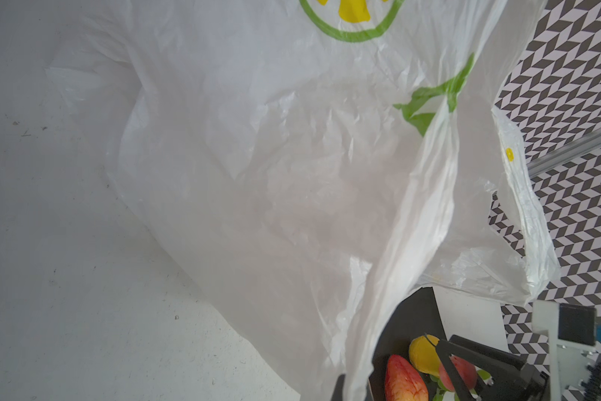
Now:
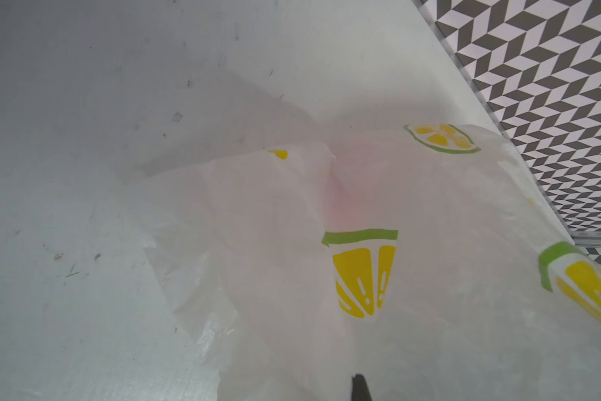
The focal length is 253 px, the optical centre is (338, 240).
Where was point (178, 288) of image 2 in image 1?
[113, 157]
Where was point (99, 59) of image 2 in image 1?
[50, 27]
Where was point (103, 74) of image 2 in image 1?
[53, 34]
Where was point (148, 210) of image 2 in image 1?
[87, 108]
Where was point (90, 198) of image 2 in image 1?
[45, 95]
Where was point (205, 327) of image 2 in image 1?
[136, 184]
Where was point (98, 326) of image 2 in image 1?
[51, 171]
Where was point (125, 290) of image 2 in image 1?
[71, 153]
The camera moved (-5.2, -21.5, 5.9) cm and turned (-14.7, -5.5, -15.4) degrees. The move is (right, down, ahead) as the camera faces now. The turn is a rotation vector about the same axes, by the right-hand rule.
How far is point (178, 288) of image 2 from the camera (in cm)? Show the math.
Match in image 1: (113, 157)
Lens distortion: small
Without the rotation = (113, 157) rotated by (14.7, 5.5, 15.4) degrees = (163, 26)
Disparity in y = 26 - 288 = -262 px
Pixels from centre = 26 - 240 = -214 px
Depth = (focal length × move down - pixels from centre × move ahead) / disparity = (253 × (-21.5) - (-214) × 5.9) / (-262) = (-5439.5 - (-1262.6)) / (-262) = -4176.9 / (-262) = 15.9 cm
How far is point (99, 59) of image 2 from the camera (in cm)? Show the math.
Match in image 1: (50, 27)
Lens distortion: small, but non-square pixels can throw off triangulation
Depth by eye ≈ 14.1 cm
